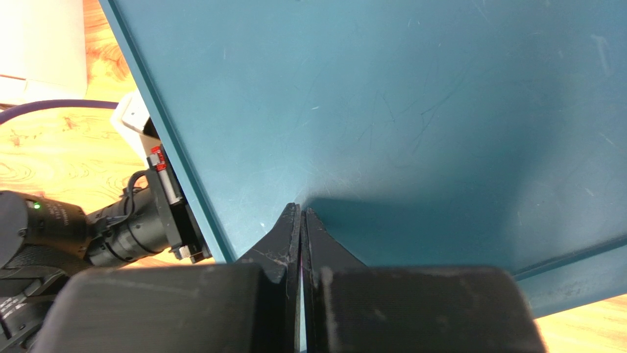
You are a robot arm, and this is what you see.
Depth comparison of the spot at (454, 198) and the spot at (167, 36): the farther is the spot at (167, 36).
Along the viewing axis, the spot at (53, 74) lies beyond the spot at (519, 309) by 41.8 cm.
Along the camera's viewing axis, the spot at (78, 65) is 47.8 cm out.
